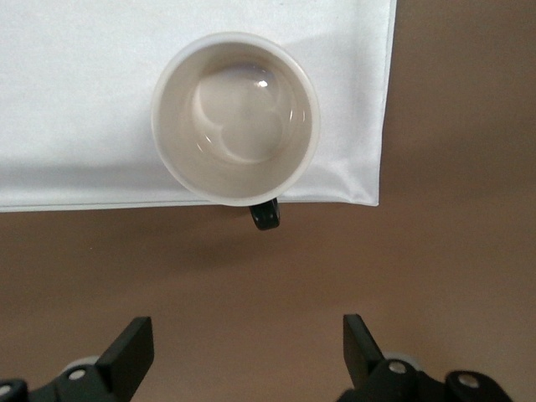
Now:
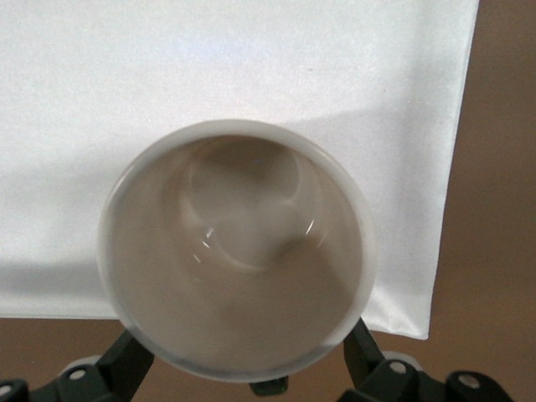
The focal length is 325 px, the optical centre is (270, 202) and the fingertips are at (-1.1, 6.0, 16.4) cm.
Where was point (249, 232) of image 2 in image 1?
[244, 130]
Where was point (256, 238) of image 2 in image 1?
[250, 134]
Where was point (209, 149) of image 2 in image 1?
[211, 69]
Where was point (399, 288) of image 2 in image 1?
[357, 167]
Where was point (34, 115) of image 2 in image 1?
[79, 51]
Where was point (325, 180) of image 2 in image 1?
[295, 87]
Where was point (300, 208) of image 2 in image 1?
[280, 113]
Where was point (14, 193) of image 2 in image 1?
[70, 114]
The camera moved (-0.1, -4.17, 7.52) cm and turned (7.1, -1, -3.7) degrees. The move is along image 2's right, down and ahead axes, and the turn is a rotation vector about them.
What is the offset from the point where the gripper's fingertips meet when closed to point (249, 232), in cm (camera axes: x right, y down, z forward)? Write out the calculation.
In image 1: (244, 130)
Lens distortion: small
Corrected for the turn = (244, 130) rotated by (-7.1, 1, 3.7) degrees = (253, 170)
Parallax in y = 170 - 232 = -62 px
Pixels from centre = 170 - 202 = -32 px
Depth = (focal length * move down - pixels from centre * move ahead) / parallax = (325 * (-4.17) - (-32) * 7.52) / (-62) = (-1355.25 - (-240.64)) / (-62) = -1114.61 / (-62) = 18.0 cm
Right of the camera = (x - centre x) * depth / focal length = (249 - 270) * 18.0 / 325 = -1.2 cm
Down from the camera = (y - centre y) * depth / focal length = (232 - 202) * 18.0 / 325 = 1.7 cm
Offset = (right, down, depth) - fingertips = (-1.2, 1.7, 18.0) - (-1.1, 6.0, 16.4) = (-0.1, -4.3, 1.6) cm
Between the fingers? no
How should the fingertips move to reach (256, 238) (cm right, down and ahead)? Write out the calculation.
In image 1: (250, 134)
Lens distortion: small
Corrected for the turn = (250, 134) rotated by (-7.1, 1, 3.7) degrees = (259, 174)
Parallax in y = 174 - 238 = -64 px
Pixels from centre = 174 - 202 = -28 px
Depth = (focal length * move down - pixels from centre * move ahead) / parallax = (325 * (-4.17) - (-28) * 7.52) / (-64) = (-1355.25 - (-210.56)) / (-64) = -1144.69 / (-64) = 17.9 cm
Right of the camera = (x - centre x) * depth / focal length = (256 - 270) * 17.9 / 325 = -0.8 cm
Down from the camera = (y - centre y) * depth / focal length = (238 - 202) * 17.9 / 325 = 2.0 cm
Offset = (right, down, depth) - fingertips = (-0.8, 2.0, 17.9) - (-1.1, 6.0, 16.4) = (0.3, -4.0, 1.5) cm
Between the fingers? no
